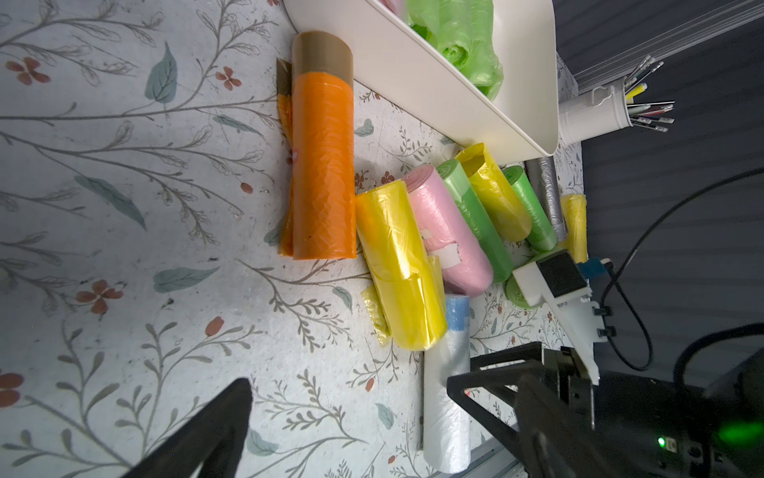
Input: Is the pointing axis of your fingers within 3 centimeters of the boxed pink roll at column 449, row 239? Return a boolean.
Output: False
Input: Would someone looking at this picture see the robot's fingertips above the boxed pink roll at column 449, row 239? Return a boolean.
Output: False
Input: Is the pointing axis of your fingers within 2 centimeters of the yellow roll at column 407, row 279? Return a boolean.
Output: False
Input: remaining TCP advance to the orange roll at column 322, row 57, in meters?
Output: 0.151
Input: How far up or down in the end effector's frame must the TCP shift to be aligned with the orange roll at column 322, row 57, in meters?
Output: up 0.109
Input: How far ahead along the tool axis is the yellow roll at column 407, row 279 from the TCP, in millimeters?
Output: 108
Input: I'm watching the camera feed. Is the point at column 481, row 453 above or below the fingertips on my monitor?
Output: Below
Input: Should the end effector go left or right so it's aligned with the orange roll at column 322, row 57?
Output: left
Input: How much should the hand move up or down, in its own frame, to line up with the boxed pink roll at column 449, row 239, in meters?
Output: down 0.024
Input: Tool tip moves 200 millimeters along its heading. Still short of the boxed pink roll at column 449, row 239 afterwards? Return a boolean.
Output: False
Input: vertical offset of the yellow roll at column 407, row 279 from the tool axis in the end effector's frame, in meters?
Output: down 0.031
